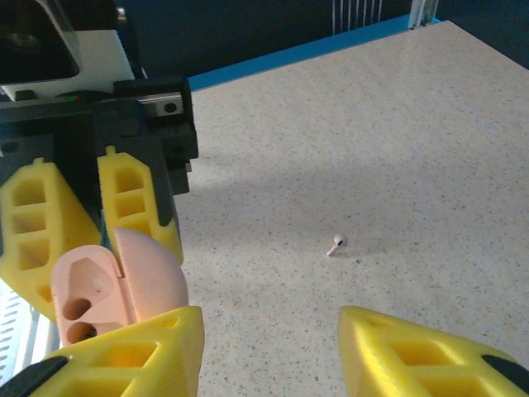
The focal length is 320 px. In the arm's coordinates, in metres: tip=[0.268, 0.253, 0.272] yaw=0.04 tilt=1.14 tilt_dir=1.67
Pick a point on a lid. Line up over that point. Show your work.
Lid: at (153, 277)
Going straight down, the gripper lands: below the image
Gap right in the image ≈ -0.037 m
Gap up in the image ≈ 0.014 m
Image right, in the arm's axes = (cos(yaw), sin(yaw)) = (cos(0.04), sin(0.04)) = (0.999, 0.040)
Image up, in the arm's axes = (-sin(yaw), cos(yaw)) = (-0.040, 0.999)
Move = gap right · image right + gap up · image up = -0.037 · (0.999, 0.040) + 0.014 · (-0.040, 0.999) = (-0.038, 0.013) m
Goal = tip + move = (0.268, 0.253) + (-0.038, 0.013) = (0.230, 0.266) m
Distance to move = √((-0.038)² + 0.013²) = 0.040 m
Lined up already (within 0.02 m)? 0.040 ≥ 0.02, so no
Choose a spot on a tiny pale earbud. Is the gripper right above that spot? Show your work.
Tiny pale earbud: at (335, 243)
Going straight down, the gripper lands: below the image
Gap right in the image ≈ 0.051 m
Gap up in the image ≈ 0.176 m
Image right, in the arm's axes = (cos(yaw), sin(yaw)) = (cos(0.04), sin(0.04)) = (0.999, 0.040)
Image up, in the arm's axes = (-sin(yaw), cos(yaw)) = (-0.040, 0.999)
Move = gap right · image right + gap up · image up = 0.051 · (0.999, 0.040) + 0.176 · (-0.040, 0.999) = (0.044, 0.178) m
Goal = tip + move = (0.268, 0.253) + (0.044, 0.178) = (0.312, 0.431) m
Distance to move = √(0.044² + 0.178²) = 0.183 m
Lined up (within 0.02 m)? 0.183 ≥ 0.02, so no
